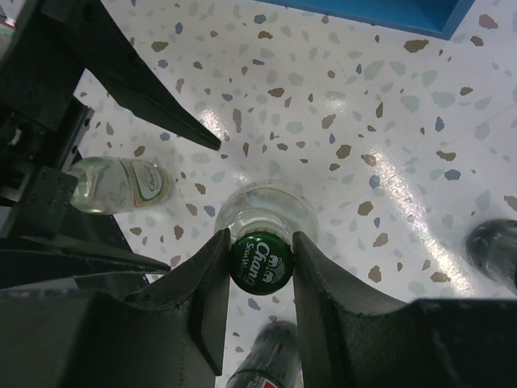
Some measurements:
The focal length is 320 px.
Question: Width across the green cap, please. Give it in centimetres.
Answer: Probably around 2.0 cm.

Question: From where the camera stands, is the green cap or the bottle located at column 115, row 185 closer?
Answer: The green cap, I think.

Question: Judging from the image, how far is the bottle located at column 115, row 185 from the green cap located at column 261, row 256 (centimetres)?
Answer: The distance is about 25.9 cm.

